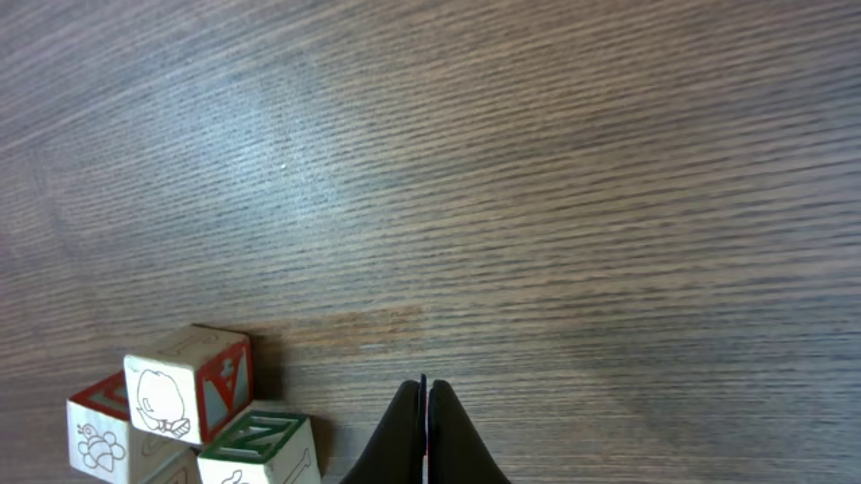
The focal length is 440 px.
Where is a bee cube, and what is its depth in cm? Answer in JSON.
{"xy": [190, 370], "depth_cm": 14.3}
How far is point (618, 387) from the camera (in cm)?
13.8
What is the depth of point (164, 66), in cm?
15.8
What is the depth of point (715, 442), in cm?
13.3
